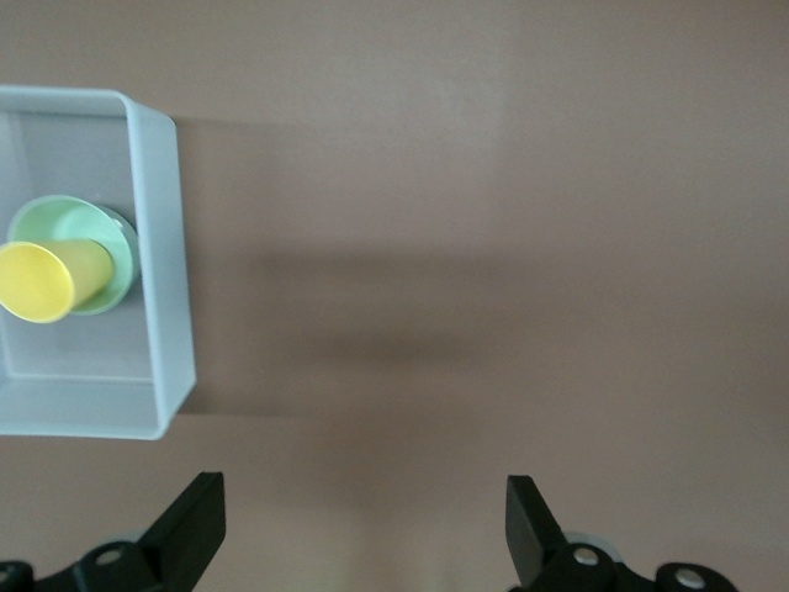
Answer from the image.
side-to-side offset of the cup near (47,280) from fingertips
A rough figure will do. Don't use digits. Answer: Left: thirty centimetres.
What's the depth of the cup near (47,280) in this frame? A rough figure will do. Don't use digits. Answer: Forty-two centimetres.
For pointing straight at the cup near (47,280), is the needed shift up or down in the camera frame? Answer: Up.
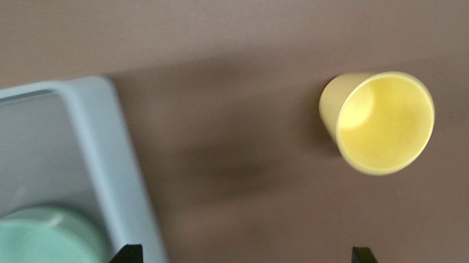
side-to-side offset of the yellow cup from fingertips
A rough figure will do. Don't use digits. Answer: Right: eleven centimetres.
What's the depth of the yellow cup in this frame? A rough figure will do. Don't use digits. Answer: Thirty-three centimetres.
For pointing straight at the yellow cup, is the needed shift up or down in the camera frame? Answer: Up.
